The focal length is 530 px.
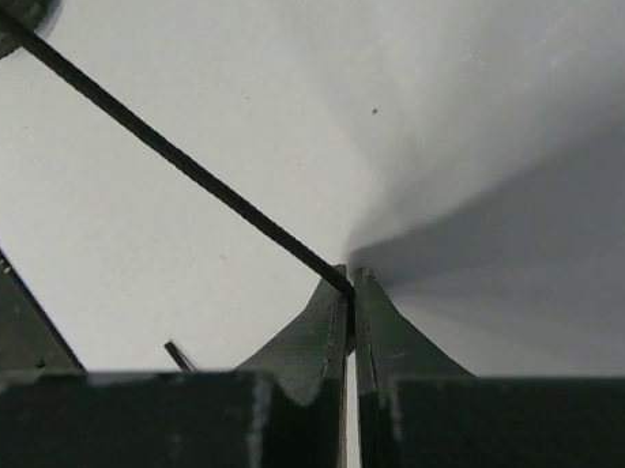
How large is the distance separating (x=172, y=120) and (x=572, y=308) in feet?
0.42

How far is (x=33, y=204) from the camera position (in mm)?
236

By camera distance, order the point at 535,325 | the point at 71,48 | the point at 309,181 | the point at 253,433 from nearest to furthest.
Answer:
the point at 253,433 → the point at 535,325 → the point at 309,181 → the point at 71,48

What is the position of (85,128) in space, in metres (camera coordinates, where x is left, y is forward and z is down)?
(0.080, 0.194, -0.038)

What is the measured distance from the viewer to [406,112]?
0.409 ft

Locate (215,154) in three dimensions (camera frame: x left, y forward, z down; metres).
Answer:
(0.029, 0.164, -0.024)

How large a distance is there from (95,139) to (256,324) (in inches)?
3.41

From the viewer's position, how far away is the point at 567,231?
4.51 inches

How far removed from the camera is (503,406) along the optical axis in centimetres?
3.3

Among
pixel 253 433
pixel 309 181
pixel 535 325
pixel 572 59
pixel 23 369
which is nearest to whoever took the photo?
pixel 253 433

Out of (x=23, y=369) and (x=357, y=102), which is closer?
(x=357, y=102)

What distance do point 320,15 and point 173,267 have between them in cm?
10.9

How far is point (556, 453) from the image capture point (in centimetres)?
3.1

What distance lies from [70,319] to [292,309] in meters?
0.14

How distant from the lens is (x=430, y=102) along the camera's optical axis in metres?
0.12

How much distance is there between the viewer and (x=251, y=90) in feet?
0.48

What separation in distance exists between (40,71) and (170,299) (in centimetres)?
9.5

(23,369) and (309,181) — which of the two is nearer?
(309,181)

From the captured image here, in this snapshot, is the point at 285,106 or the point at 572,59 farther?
the point at 285,106

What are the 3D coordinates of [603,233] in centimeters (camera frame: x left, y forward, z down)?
(-6.3, 11.0, 0.0)

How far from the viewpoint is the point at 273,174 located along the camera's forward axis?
0.508 ft

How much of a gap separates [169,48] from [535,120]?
0.11 m

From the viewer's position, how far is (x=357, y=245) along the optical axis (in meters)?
0.15
